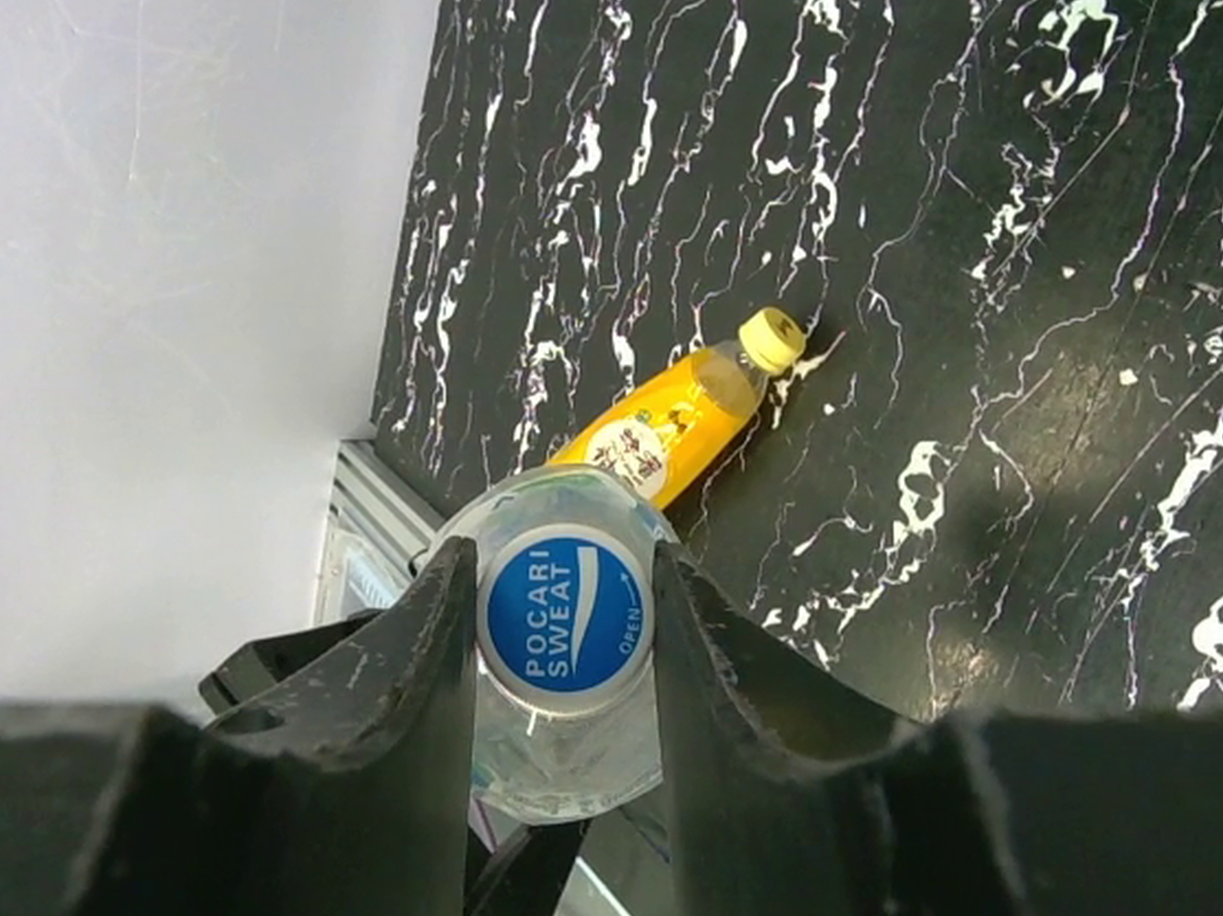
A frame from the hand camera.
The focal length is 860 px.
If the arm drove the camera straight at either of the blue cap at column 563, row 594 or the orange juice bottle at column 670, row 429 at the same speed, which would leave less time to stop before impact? The blue cap.
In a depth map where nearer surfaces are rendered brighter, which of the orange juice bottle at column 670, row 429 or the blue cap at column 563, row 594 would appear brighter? The blue cap.
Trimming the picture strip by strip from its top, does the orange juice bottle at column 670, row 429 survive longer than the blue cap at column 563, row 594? No.
